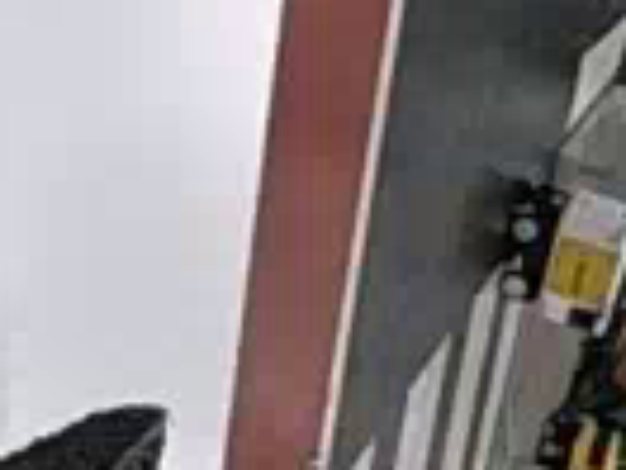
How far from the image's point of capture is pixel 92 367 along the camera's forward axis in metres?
0.51

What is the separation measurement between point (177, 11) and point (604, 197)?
5536 mm

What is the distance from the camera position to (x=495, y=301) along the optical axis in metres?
5.92

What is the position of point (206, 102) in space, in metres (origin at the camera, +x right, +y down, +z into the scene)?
(-0.048, -0.064, 0.517)

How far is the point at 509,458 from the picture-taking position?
7844mm

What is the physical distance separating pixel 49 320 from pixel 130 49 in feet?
0.38

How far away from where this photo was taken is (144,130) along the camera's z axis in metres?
0.48

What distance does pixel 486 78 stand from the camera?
4.47 metres

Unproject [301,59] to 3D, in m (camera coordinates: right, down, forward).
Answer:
(-0.023, -0.464, 2.776)

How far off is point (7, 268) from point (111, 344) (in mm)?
97

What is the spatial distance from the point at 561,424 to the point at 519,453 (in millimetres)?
1847

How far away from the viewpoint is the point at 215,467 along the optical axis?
673 mm

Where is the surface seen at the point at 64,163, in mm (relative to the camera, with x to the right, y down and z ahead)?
(-94, -29, 440)

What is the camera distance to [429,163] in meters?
4.05

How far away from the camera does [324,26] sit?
2824mm

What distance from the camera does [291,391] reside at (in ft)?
11.42

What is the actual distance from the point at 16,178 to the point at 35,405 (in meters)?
0.11
